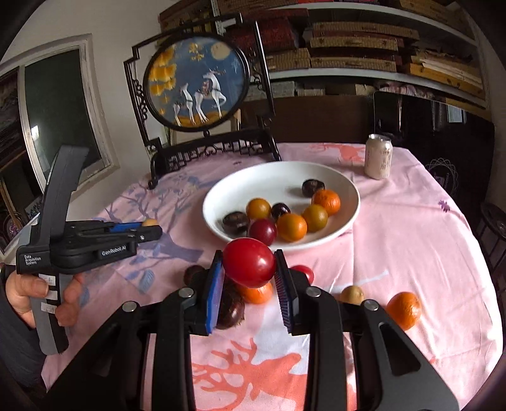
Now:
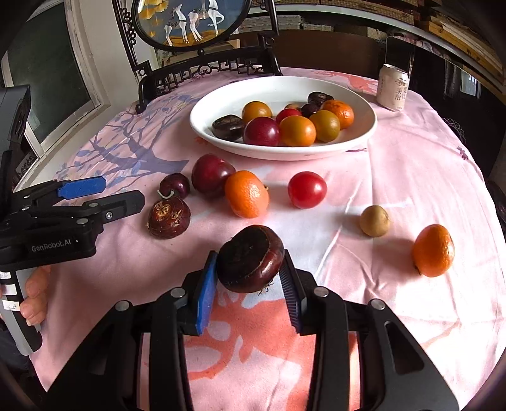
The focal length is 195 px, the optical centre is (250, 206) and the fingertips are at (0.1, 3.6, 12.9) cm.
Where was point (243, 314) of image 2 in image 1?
[253, 369]
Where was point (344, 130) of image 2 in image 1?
[332, 216]
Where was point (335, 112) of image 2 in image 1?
[323, 204]
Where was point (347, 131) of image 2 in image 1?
[335, 217]
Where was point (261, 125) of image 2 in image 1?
[261, 229]
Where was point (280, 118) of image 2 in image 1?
[277, 213]
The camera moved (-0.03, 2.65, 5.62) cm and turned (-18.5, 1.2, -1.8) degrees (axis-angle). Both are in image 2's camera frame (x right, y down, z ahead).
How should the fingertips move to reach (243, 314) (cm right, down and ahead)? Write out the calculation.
In image 1: (253, 369)
Lens distortion: too large to triangulate
Estimated depth ≈ 11.4 cm
Right of the camera ≈ -0.5 cm
Down from the camera ≈ 7.1 cm
From the fingertips = (right, down, depth) − fingertips = (-0.5, 7.1, 11.4) − (0.1, 3.6, 12.9) = (-0.6, 3.5, -1.5) cm
Would closing now pinch that exact spot? no
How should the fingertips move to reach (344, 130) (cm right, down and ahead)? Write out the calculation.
In image 1: (332, 216)
Lens distortion: too large to triangulate
Estimated depth ≈ 21.6 cm
Right of the camera ≈ 12.0 cm
Down from the camera ≈ -9.8 cm
From the fingertips = (right, down, depth) − fingertips = (12.0, -9.8, 21.6) − (0.1, 3.6, 12.9) = (11.9, -13.4, 8.7) cm
Would closing now pinch that exact spot? no
